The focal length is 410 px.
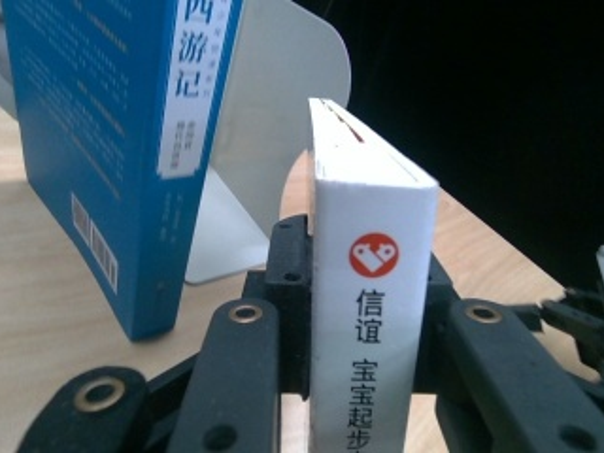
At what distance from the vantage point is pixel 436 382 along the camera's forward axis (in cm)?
8.1

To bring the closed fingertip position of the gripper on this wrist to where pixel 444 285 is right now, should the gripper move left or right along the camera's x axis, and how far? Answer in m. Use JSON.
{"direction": "right", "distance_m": 0.020}

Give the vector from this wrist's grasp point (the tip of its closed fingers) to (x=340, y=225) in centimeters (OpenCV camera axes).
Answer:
(-0.3, -0.8, -4.7)

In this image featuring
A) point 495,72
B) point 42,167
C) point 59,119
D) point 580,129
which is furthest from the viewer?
point 495,72

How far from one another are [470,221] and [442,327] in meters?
0.451

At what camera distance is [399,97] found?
4.678 feet

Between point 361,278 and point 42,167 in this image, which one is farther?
point 42,167

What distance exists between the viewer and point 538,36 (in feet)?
3.338

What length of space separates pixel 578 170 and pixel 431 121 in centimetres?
47.2

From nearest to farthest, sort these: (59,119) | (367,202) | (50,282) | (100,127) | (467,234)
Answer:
(367,202) → (100,127) → (59,119) → (50,282) → (467,234)

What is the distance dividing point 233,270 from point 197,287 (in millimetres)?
32

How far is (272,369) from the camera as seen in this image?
0.201 ft

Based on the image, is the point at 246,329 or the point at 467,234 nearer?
the point at 246,329

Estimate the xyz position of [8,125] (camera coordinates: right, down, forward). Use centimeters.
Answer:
(-25.5, -8.8, 35.1)

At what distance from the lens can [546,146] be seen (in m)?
1.038

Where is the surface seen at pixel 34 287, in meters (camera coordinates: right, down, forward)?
(-0.163, 0.037, 0.247)

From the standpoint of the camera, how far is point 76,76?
7.61 inches

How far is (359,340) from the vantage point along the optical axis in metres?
0.073

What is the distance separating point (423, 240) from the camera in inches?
2.62

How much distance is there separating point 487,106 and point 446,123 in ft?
0.480

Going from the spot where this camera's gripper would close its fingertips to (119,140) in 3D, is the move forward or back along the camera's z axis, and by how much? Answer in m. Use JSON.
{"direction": "forward", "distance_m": 0.064}

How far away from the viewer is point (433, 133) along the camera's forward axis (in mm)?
1328

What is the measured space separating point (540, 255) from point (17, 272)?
114.3cm

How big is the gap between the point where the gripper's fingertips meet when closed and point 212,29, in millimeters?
90

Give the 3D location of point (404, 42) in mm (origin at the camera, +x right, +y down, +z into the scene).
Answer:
(345, -616, 1368)

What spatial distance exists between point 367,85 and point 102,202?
1462mm

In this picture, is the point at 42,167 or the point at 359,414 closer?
the point at 359,414
